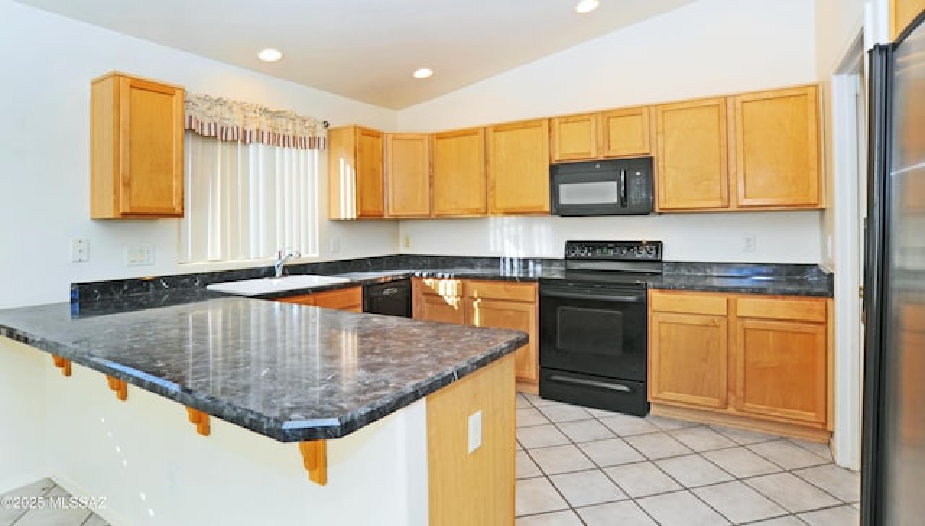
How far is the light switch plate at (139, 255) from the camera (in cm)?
299.6
